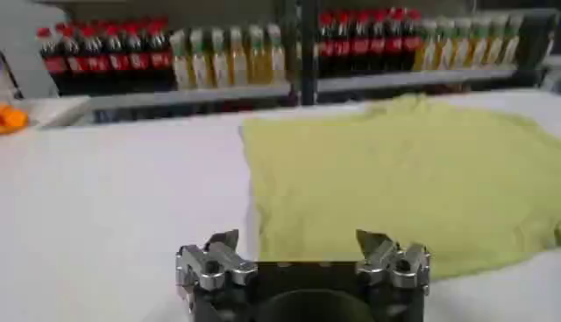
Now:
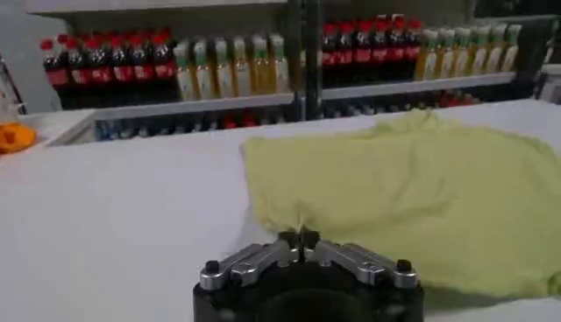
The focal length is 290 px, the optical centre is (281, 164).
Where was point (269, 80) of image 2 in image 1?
[265, 70]
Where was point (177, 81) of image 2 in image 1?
[173, 71]
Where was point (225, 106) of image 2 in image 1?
[221, 96]
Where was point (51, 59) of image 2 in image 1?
[48, 47]
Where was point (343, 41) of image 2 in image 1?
[340, 32]
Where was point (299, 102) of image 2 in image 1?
[295, 94]
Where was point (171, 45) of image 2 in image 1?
[167, 34]
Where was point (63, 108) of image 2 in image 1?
[60, 95]
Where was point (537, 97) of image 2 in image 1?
[538, 90]
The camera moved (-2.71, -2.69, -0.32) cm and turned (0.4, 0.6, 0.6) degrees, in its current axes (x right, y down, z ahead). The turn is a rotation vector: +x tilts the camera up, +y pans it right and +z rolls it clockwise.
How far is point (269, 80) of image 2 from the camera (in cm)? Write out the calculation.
In image 1: (265, 70)
Lens distortion: small
With the camera's turn undone = (265, 70) rotated by (-0.4, -0.6, -0.6) degrees = (261, 72)
Disparity in x = 261 - 269 = -8 px, too small to triangulate
Estimated depth ≈ 110.9 cm
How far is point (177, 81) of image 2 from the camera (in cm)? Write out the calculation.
In image 1: (173, 71)
Lens distortion: small
With the camera's turn undone = (173, 71) rotated by (-0.4, -0.6, -0.6) degrees = (169, 74)
Disparity in x = 169 - 177 = -8 px, too small to triangulate
Estimated depth ≈ 105.8 cm
